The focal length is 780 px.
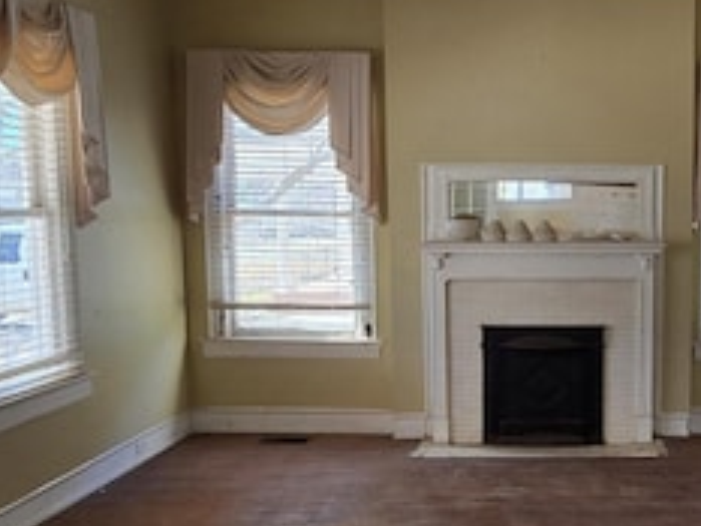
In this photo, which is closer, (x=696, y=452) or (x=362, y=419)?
(x=696, y=452)

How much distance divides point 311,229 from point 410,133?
2.84ft

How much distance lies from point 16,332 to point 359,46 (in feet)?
7.64

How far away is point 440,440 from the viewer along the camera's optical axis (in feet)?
15.1

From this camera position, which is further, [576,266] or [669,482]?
[576,266]

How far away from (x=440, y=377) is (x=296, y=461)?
90cm

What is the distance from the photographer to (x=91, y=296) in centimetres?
434

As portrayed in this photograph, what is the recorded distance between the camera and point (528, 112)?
14.6 feet

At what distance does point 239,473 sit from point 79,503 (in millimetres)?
704

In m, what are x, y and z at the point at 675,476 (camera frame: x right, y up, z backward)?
(1.67, -1.12, -3.75)

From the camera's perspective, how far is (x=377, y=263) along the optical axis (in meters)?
4.91

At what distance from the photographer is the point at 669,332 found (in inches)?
170

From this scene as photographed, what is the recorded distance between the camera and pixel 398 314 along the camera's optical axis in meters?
4.78

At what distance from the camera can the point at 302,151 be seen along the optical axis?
4969 mm

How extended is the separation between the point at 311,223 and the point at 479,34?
152 cm

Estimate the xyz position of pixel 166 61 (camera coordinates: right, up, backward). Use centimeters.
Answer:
(-96, 116, -505)

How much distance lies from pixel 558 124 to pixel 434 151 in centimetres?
74

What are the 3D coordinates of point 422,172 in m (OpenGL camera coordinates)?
(0.45, 0.53, -4.65)

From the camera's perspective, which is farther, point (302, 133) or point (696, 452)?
point (302, 133)

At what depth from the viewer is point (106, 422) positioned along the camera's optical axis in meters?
4.46

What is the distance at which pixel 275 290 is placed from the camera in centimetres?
509
